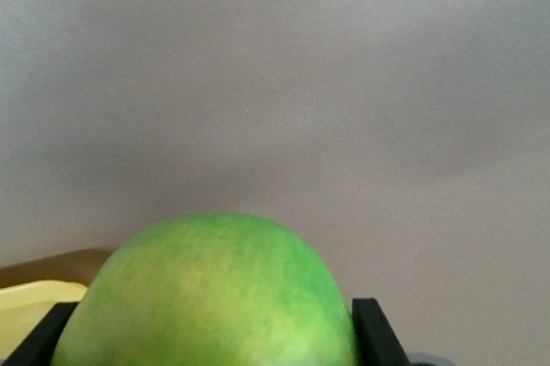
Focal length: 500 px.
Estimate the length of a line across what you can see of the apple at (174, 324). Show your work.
Physical span ≈ 7.3 cm
Edges: (66, 324), (351, 324)
Span in pixels = 351 - 66 = 285 px
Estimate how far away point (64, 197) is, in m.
0.30
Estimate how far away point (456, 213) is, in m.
0.30
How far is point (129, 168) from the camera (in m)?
0.29
